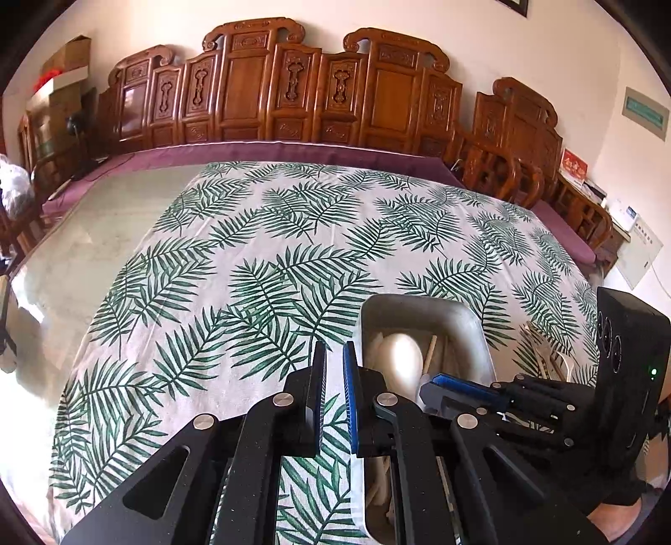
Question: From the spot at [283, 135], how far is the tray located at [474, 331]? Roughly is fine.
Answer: I'd say 1175 millimeters.

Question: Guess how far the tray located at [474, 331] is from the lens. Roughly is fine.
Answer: About 226 millimeters.

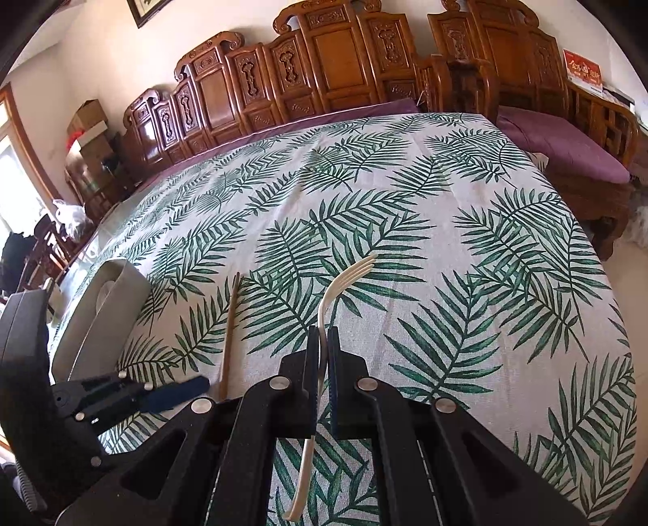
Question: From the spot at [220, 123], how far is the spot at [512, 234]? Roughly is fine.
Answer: I'd say 1467 millimeters.

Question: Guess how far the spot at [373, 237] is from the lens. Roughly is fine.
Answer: About 225 millimeters.

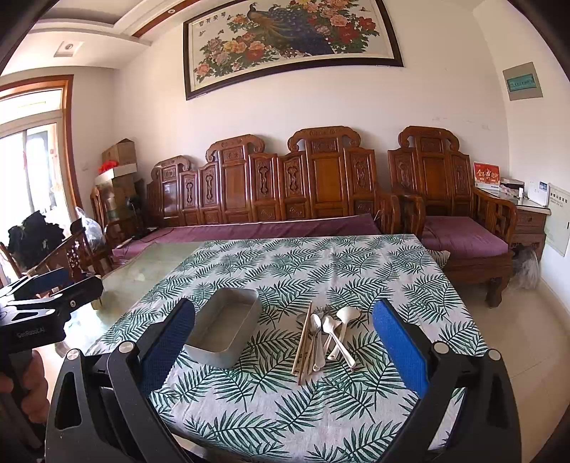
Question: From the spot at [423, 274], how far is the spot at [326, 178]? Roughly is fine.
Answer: I'd say 1060 millimeters.

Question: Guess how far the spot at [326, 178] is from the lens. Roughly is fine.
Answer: About 1466 millimeters.

